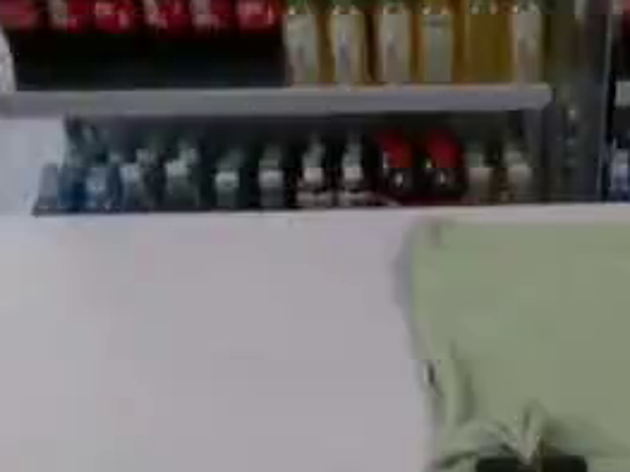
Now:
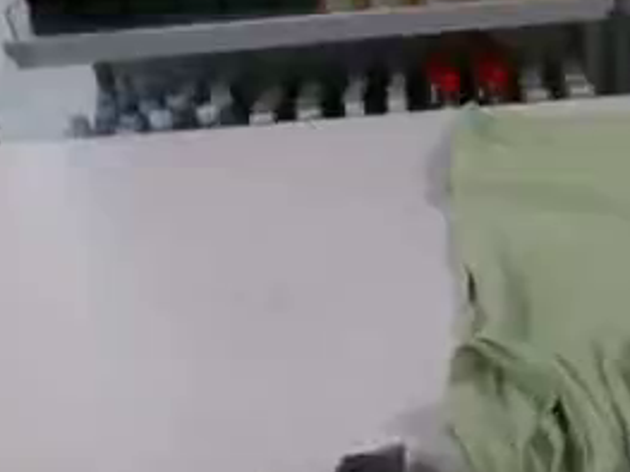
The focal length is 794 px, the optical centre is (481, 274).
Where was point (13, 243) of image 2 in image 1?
[62, 305]
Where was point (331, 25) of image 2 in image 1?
[297, 99]
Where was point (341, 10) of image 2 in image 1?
[306, 86]
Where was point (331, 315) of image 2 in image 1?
[322, 375]
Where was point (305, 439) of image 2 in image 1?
[309, 464]
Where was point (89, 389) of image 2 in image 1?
[147, 424]
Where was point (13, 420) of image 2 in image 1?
[94, 445]
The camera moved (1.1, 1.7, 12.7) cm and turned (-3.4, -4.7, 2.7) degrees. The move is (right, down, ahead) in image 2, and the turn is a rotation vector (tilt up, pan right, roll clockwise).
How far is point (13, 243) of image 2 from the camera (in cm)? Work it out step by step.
Same point in image 1: (62, 305)
Lens distortion: small
Corrected for the turn = (62, 305) rotated by (3.4, 4.7, -2.7) degrees = (143, 275)
Disparity in x = 143 − 13 = 130 px
Pixels from centre = 143 − 481 = -338 px
Depth = (focal length × move right − pixels from centre × move ahead) / disparity = (794 × 1.1 − (-338) × 12.7) / 130 = (873.4 − (-4292.6)) / 130 = 5166 / 130 = 39.7 cm
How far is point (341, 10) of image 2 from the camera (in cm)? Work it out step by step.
Same point in image 1: (306, 86)
Lens distortion: small
Corrected for the turn = (306, 86) rotated by (3.4, 4.7, -2.7) degrees = (361, 46)
Disparity in y = 46 − 10 = 36 px
Pixels from centre = 46 − 274 = -228 px
Depth = (focal length × move down − pixels from centre × move ahead) / disparity = (794 × 1.7 − (-228) × 12.7) / 36 = (1349.8 − (-2895.6)) / 36 = 4245.4 / 36 = 117.9 cm
